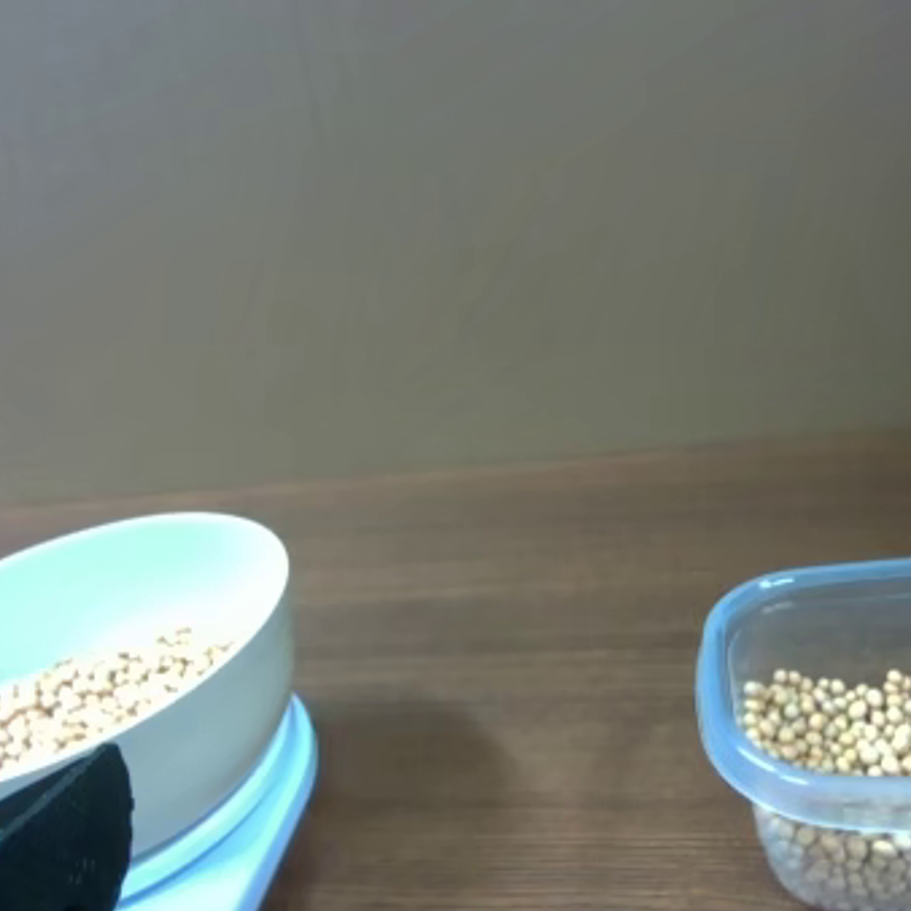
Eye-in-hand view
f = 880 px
[request] Horizontal alignment with the white bowl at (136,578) requires moving which way, left or right?
(a) right
(b) left
[reply] b
[request] Distance of the white bowl from the lens?
(a) 569 mm
(b) 393 mm
(c) 271 mm
[reply] b
